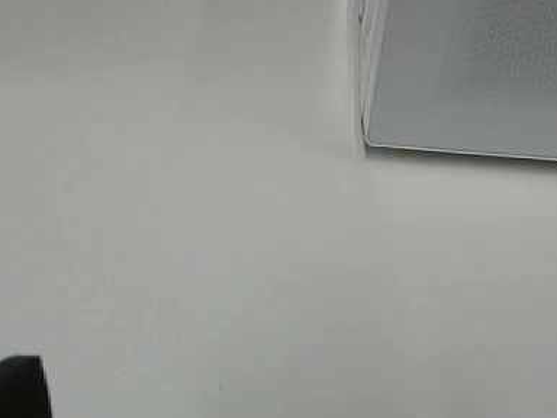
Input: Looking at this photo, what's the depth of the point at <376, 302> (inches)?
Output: 16.6 inches
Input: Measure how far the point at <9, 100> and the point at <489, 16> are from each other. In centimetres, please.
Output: 34.8 centimetres
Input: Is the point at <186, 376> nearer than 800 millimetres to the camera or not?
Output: yes
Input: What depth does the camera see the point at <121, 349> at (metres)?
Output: 0.402 metres
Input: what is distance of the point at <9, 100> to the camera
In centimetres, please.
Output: 54.8 centimetres
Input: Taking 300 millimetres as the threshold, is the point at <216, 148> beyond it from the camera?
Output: yes
